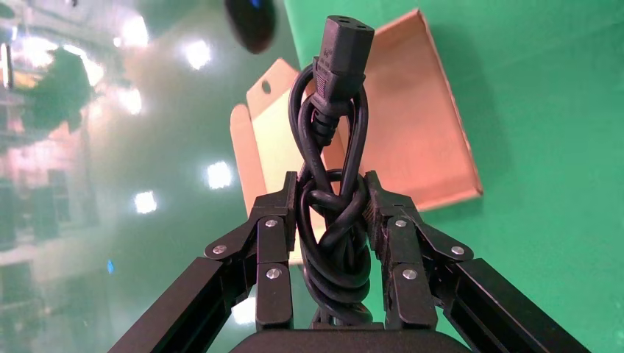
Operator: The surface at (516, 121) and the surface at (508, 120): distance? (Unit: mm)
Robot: ~8 mm.
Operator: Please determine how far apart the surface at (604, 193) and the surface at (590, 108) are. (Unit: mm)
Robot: ~92 mm.
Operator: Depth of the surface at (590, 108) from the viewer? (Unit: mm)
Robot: ~339 mm.
